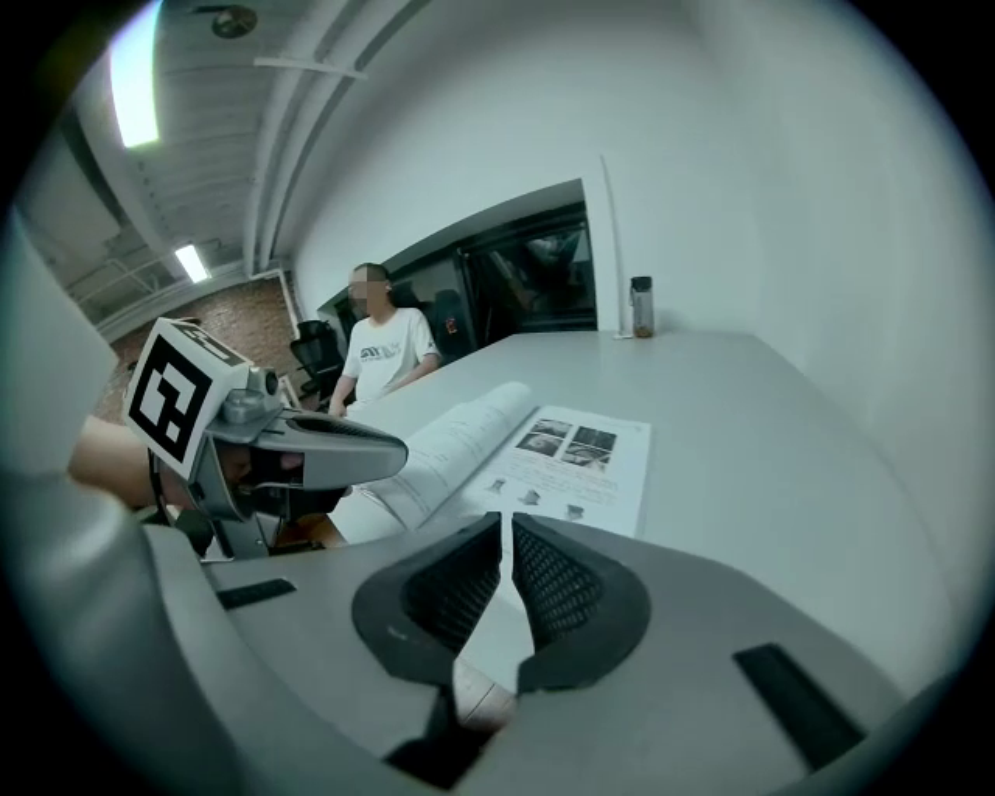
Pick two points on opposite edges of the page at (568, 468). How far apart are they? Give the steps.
Actual span ≈ 17.0 cm
Endpoints: (491, 457), (644, 479)
Span in pixels = √((644 − 491)² + (479 − 457)²) = 155 px
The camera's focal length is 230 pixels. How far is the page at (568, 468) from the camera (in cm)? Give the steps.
Depth = focal length × actual span / span in pixels = 230 × 17.0 / 155 = 25.2 cm
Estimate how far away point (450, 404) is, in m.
0.477
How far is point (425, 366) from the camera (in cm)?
107.0
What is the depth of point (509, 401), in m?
0.340
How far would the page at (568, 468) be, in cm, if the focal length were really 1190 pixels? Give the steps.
Depth = focal length × actual span / span in pixels = 1190 × 17.0 / 155 = 130.5 cm
